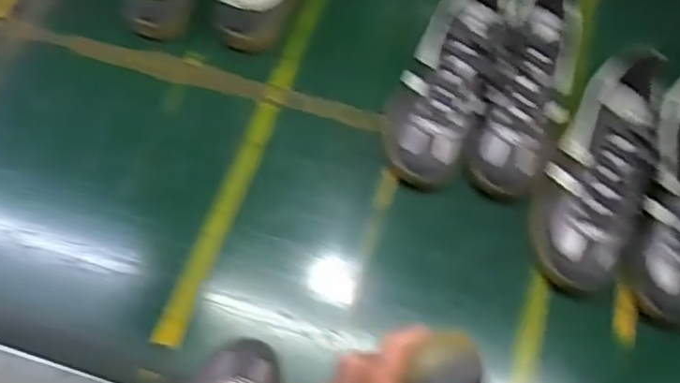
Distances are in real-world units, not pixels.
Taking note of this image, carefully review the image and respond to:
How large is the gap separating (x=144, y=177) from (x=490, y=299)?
1.386 ft

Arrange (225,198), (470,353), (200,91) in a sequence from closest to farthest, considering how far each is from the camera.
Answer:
1. (470,353)
2. (225,198)
3. (200,91)

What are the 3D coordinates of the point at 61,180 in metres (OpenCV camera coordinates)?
(-0.334, -0.013, 0.747)

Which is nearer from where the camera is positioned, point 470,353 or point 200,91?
point 470,353

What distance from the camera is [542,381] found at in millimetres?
1206

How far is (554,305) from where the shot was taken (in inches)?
43.07

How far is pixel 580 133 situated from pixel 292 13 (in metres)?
0.392

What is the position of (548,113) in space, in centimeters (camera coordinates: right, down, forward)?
(23.8, -8.8, 78.2)

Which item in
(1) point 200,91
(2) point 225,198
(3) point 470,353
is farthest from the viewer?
(1) point 200,91

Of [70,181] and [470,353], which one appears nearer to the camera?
[470,353]

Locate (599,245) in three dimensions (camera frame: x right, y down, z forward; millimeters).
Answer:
(281, 61, 734)

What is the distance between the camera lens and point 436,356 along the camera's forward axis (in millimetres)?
363

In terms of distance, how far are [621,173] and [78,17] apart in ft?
2.328

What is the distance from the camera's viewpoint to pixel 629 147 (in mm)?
726

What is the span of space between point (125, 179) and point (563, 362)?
82.4 centimetres

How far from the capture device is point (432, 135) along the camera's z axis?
0.748 meters

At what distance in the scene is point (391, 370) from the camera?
0.354 m

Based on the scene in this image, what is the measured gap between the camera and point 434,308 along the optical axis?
748mm

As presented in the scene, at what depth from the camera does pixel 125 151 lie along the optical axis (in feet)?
2.531

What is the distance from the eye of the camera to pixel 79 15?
879 mm

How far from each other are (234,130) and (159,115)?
9.8cm

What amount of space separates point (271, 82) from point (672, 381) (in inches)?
28.43

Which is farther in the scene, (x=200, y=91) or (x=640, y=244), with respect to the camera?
(x=200, y=91)
